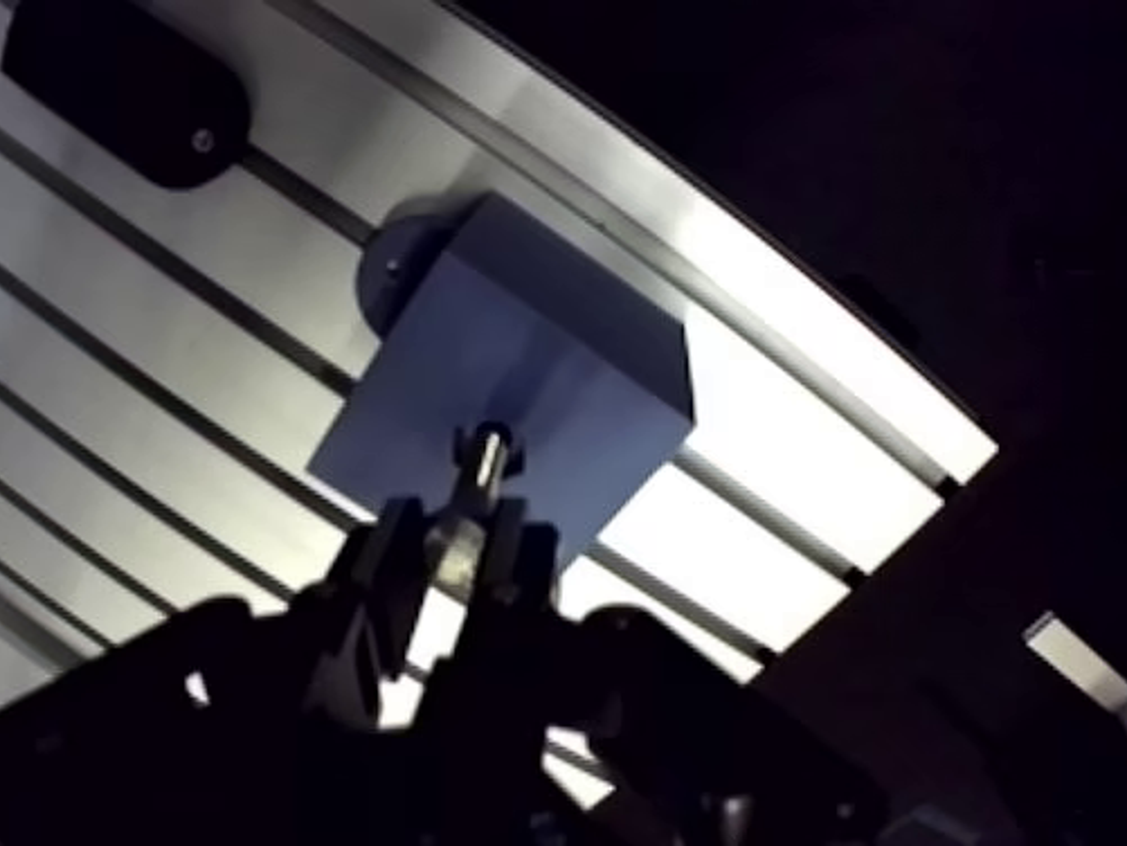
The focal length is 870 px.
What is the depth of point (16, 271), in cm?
26.8
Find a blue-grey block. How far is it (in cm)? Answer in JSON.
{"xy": [529, 345], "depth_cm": 20.3}
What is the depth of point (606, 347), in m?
0.210
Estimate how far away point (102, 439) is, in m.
0.302
